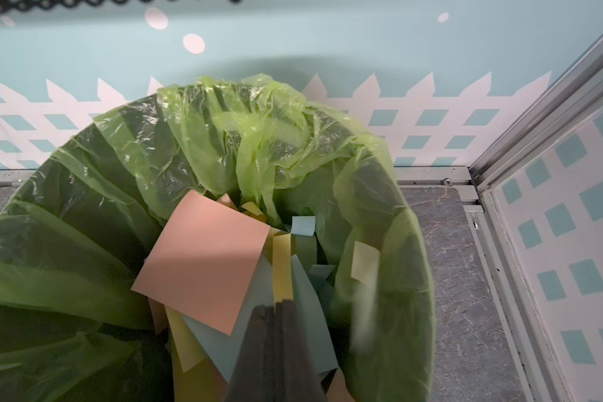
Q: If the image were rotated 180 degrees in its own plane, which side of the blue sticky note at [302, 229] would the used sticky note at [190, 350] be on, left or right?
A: Right.
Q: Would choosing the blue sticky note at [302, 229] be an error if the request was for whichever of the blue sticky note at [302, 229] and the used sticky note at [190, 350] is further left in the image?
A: Yes.
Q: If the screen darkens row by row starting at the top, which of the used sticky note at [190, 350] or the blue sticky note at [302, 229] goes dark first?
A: The blue sticky note.
